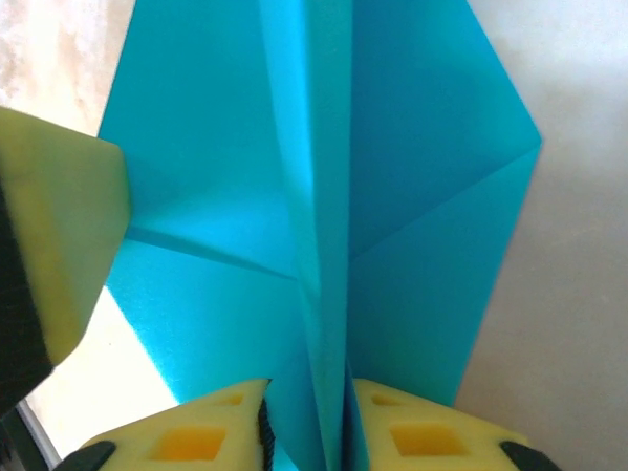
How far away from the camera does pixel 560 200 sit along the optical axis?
0.067 metres

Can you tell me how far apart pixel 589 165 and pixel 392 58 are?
0.122 feet

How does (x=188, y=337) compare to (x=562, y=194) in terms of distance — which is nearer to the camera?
(x=562, y=194)

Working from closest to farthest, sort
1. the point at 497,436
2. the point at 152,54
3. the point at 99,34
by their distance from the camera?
the point at 497,436 < the point at 152,54 < the point at 99,34

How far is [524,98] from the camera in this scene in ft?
0.228

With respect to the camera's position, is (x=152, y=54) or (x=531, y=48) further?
(x=152, y=54)

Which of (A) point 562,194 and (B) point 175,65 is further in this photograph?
(B) point 175,65

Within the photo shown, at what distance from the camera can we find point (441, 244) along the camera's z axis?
77 mm

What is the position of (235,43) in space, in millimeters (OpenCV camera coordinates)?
(-16, -40, 86)

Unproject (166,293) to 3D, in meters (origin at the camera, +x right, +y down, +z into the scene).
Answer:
(-0.036, 0.014, 0.099)

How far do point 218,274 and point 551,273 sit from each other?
67 mm

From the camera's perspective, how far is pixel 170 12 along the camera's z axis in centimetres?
8.7

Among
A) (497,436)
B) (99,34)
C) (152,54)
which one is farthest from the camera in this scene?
(99,34)

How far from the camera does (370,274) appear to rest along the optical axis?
8.4 centimetres

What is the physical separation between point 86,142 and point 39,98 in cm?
18.2

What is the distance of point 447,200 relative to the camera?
7.6 cm

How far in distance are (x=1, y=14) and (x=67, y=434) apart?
0.234 metres

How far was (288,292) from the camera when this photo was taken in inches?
3.68

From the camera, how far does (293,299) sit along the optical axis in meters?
0.094

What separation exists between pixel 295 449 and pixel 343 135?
75 millimetres

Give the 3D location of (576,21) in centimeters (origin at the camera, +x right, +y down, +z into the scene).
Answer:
(4.0, -3.3, 6.4)

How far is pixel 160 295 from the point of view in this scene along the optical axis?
99 mm

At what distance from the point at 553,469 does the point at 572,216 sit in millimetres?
38
